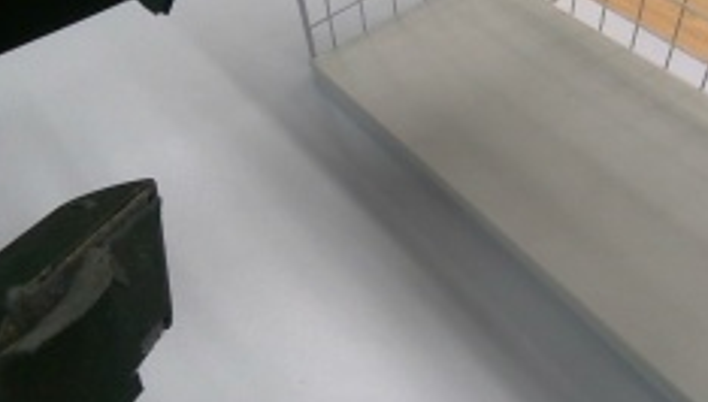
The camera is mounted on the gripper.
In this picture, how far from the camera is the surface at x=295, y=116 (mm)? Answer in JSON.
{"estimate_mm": 410}
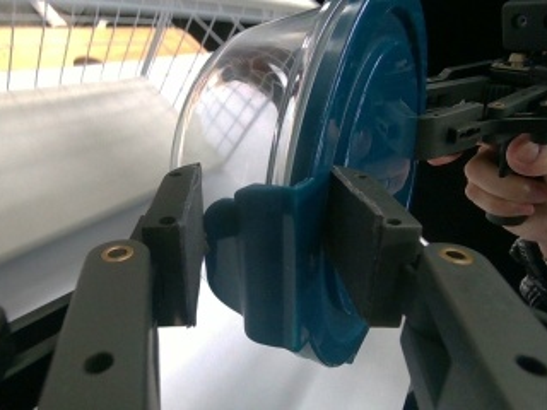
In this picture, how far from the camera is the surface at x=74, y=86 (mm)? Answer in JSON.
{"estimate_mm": 367}
